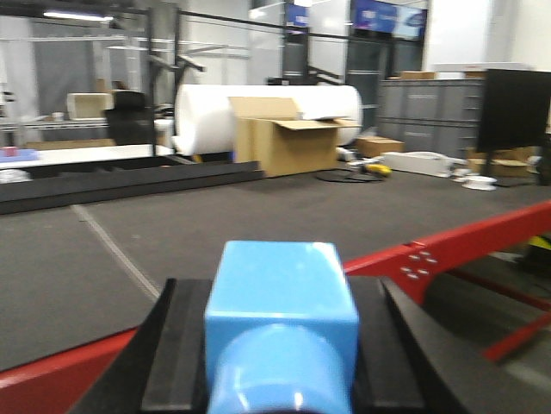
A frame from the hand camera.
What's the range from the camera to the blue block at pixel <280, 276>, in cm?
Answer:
9.6cm.
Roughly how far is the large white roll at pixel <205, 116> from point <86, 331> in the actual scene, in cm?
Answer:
139.4cm.
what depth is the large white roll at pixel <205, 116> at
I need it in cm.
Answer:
197.1cm.
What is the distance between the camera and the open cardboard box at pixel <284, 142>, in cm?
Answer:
179.4cm.
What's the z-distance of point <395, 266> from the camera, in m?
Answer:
1.005m.
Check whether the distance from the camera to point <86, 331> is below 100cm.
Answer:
Yep.
